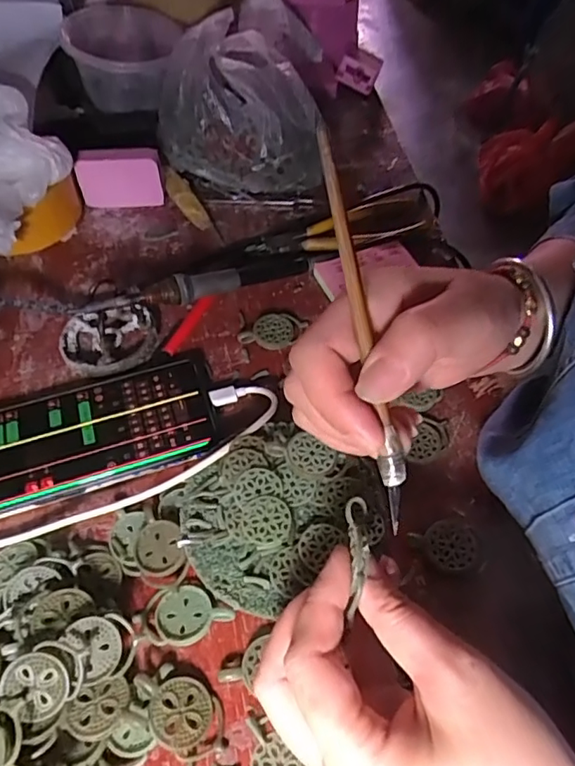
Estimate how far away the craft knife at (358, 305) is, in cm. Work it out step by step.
Opposite edges: (322, 118), (397, 528)
Physical span parallel to the image plane ≈ 16.3 cm
Span in pixels = √((397 − 322)² + (528 − 118)²) = 417 px
Focal length ≈ 540 px
Distance from the camera = focal length × physical span / span in pixels = 540 × 16.3 / 417 = 21.1 cm
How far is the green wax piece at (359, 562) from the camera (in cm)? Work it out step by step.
Opposite edges: (351, 498), (351, 625)
Physical span parallel to the image plane ≈ 5.3 cm
Span in pixels = 625 − 498 = 127 px
Distance from the camera = focal length × physical span / span in pixels = 540 × 5.3 / 127 = 22.5 cm
